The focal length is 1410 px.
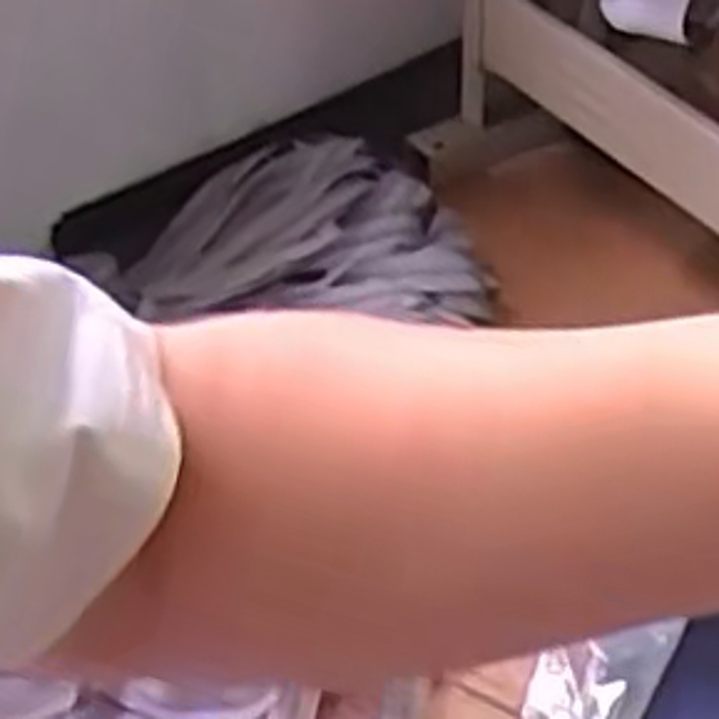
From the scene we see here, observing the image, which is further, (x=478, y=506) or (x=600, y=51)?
(x=600, y=51)

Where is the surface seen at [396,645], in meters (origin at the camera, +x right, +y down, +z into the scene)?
(0.009, 0.069, 0.349)

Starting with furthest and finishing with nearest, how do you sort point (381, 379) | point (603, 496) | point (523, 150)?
point (523, 150) > point (381, 379) > point (603, 496)

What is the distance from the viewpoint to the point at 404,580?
1.114 feet

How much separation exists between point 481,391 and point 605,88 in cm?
109.6

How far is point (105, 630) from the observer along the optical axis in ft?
1.269

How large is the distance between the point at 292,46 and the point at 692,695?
894mm

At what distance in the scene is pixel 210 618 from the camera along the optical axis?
372 mm

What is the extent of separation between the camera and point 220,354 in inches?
14.58

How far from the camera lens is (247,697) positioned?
3.878 feet

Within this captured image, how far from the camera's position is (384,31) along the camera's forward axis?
5.068 ft

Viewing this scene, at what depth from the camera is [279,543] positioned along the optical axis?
0.355 m

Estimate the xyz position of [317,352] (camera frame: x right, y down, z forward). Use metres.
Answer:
(-0.011, -0.002, 0.360)

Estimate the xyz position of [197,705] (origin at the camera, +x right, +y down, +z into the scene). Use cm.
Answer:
(-13.0, 28.1, 119.1)

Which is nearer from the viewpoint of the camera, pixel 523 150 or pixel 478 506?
pixel 478 506

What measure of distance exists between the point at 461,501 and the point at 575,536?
2.9 centimetres

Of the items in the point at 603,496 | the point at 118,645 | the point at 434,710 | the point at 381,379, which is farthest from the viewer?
the point at 434,710

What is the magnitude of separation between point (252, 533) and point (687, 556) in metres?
0.113

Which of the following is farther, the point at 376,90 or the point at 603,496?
the point at 376,90

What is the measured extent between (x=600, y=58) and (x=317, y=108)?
0.426 m

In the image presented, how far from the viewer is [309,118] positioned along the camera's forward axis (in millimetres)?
1684

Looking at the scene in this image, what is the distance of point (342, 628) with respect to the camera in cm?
35.5
